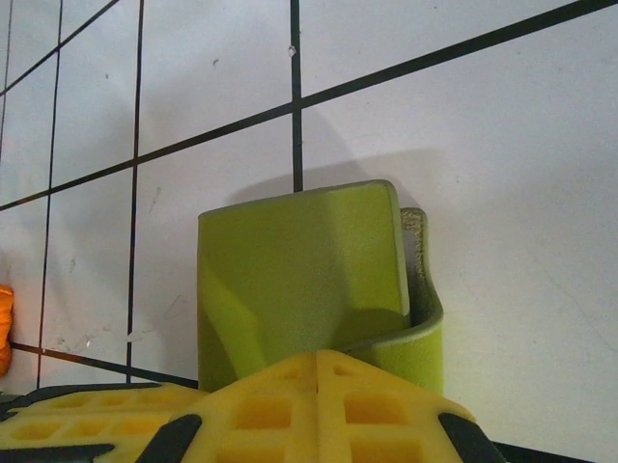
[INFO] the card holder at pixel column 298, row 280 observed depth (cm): 10.4
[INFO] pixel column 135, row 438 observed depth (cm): 8.8
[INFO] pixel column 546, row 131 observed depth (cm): 8.7
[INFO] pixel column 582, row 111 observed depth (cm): 8.3
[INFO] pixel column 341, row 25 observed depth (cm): 12.3
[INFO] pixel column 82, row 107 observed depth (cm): 22.7
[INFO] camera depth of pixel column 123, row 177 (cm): 19.3
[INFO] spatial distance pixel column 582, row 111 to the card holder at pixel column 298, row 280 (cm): 7.7
